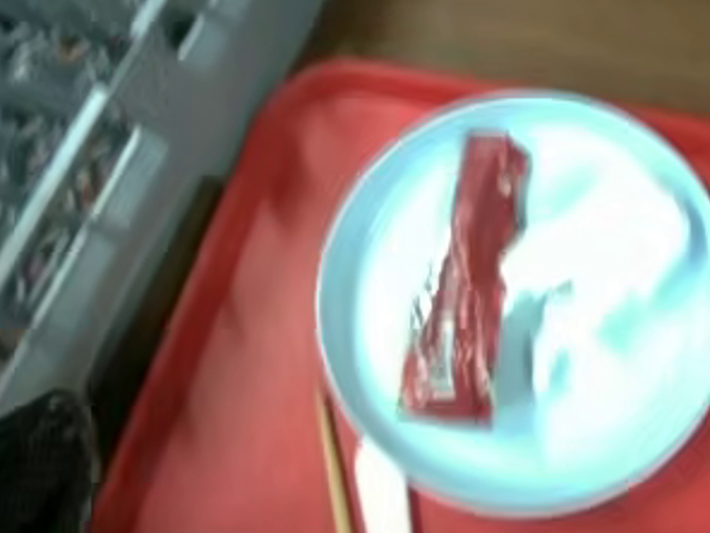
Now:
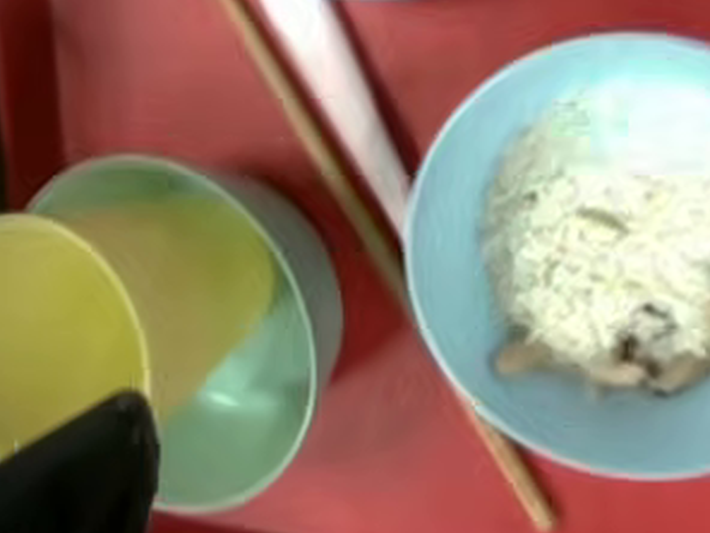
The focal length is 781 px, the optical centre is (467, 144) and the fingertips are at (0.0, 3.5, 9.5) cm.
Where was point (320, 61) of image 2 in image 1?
[383, 530]
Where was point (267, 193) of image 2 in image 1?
out of view
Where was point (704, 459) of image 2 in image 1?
out of view
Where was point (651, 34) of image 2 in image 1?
out of view
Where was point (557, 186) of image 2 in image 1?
out of view
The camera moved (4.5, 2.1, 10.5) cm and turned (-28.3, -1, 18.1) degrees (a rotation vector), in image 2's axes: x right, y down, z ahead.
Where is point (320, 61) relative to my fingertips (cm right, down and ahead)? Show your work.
In image 1: (383, 530)
Lens distortion: small
With the camera's turn undone = (383, 530) rotated by (28.3, 1, -18.1) degrees = (458, 126)
Parallax in x = 458 − 320 = 138 px
Pixels from centre = 458 − 467 = -9 px
Depth = (focal length × move right − pixels from centre × move ahead) / parallax = (781 × 4.5 − (-9) × 10.5) / 138 = (3514.5 − (-94.5)) / 138 = 3609 / 138 = 26.2 cm
Right of the camera = (x − centre x) × depth / focal length = (320 − 467) × 26.2 / 781 = -4.9 cm
Down from the camera = (y − centre y) × depth / focal length = (61 − 144) × 26.2 / 781 = -2.8 cm
From the fingertips = (right, down, depth) − fingertips = (-4.9, -2.8, 26.2) − (0.0, 3.5, 9.5) = (-4.9, -6.3, 16.7) cm
Would the fingertips close on that exact spot? no
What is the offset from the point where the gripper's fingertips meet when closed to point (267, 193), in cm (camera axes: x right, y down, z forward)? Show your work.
In image 1: out of view, so can't triangulate
Depth by eye ≈ 27.0 cm
Right of the camera = (x − centre x) × depth / focal length = (267 − 467) × 27.0 / 781 = -6.9 cm
Down from the camera = (y − centre y) × depth / focal length = (193 − 144) × 27.0 / 781 = 1.7 cm
From the fingertips = (right, down, depth) − fingertips = (-6.9, 1.7, 27.0) − (0.0, 3.5, 9.5) = (-6.9, -1.8, 17.5) cm
Would the fingertips close on that exact spot? no
